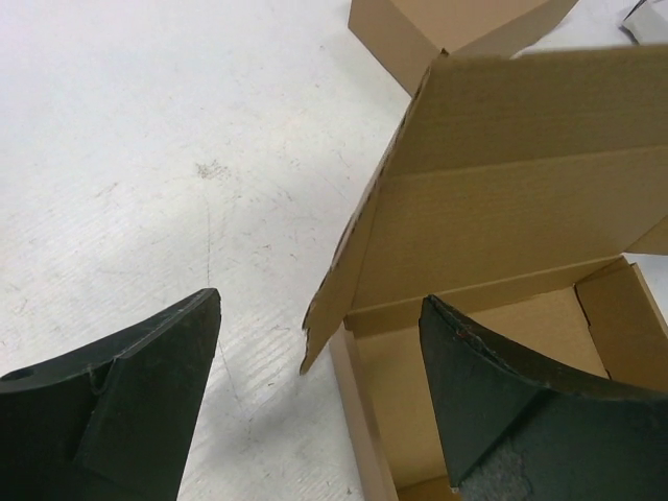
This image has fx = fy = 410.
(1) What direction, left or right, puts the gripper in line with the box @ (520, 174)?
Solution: right
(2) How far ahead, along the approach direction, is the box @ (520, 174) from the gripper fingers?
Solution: 0.020 m
